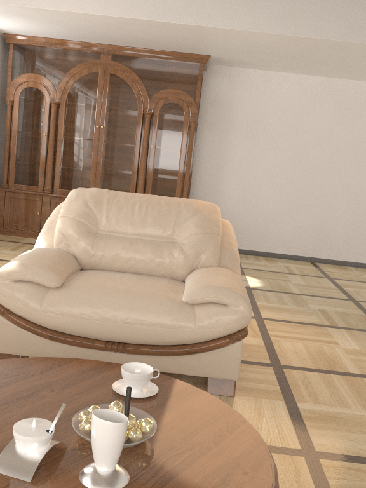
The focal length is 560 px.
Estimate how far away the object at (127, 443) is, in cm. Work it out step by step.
Edge pixels: (71, 420), (157, 429)
True size ≈ 23.2 cm
Size in pixels = √((157 − 71)² + (429 − 420)²) = 86 px
Depth = focal length × true size ÷ size in pixels = 560 × 23.2 ÷ 86 = 151.1 cm
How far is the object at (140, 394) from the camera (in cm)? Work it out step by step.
Edge pixels: (112, 387), (158, 390)
True size ≈ 15.0 cm
Size in pixels = √((158 − 112)² + (390 − 387)²) = 46 px
Depth = focal length × true size ÷ size in pixels = 560 × 15.0 ÷ 46 = 182.6 cm
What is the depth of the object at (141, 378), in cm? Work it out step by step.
Edge pixels: (121, 375), (158, 375)
True size ≈ 11.9 cm
Size in pixels = 158 − 121 = 37 px
Depth = focal length × true size ÷ size in pixels = 560 × 11.9 ÷ 37 = 180.1 cm
